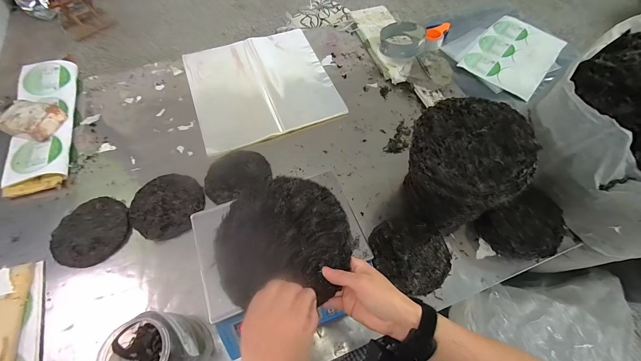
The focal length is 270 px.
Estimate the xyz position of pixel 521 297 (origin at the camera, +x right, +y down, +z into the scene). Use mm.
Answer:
(693, 403, 946)

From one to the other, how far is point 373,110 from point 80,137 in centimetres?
103.0

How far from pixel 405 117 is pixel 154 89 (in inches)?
37.60

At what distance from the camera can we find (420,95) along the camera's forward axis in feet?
3.45

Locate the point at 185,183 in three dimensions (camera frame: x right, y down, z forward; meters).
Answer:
(-0.407, 0.008, 0.826)

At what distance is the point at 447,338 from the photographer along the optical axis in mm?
324

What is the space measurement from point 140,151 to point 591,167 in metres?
1.27

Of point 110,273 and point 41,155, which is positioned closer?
point 110,273

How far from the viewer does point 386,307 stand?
1.076ft

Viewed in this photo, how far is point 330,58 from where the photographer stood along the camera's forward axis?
1.15 metres

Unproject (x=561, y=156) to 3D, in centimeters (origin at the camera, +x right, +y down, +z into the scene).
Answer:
(62.2, -6.3, 70.5)

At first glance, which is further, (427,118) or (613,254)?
(613,254)

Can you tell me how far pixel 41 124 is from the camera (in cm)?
84.8

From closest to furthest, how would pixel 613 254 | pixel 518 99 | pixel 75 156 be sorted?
pixel 613 254 → pixel 75 156 → pixel 518 99

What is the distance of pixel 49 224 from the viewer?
31.06 inches

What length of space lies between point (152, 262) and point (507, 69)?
1635 millimetres

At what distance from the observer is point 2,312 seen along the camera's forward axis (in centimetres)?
64.7

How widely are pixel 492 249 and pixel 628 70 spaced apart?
1.868 feet

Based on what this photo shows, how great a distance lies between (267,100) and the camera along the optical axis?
40.26 inches

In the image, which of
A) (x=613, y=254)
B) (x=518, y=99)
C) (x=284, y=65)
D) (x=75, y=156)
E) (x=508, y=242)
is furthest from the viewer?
(x=518, y=99)

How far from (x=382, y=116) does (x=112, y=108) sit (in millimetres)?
993

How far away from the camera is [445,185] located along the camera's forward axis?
479mm

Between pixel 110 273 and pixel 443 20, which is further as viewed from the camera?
pixel 443 20
